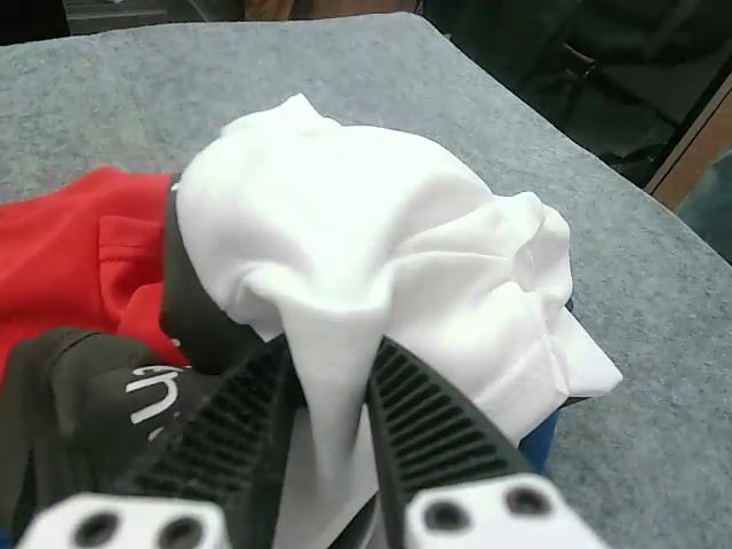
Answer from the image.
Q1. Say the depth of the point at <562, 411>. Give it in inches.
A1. about 10 inches

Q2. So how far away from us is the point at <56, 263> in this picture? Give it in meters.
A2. about 0.20 meters

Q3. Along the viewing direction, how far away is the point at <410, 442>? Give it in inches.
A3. about 4 inches

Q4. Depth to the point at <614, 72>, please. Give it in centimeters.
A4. about 145 centimeters

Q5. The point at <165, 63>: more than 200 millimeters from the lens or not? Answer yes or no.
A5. yes

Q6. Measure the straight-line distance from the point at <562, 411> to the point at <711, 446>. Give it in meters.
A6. about 0.08 meters

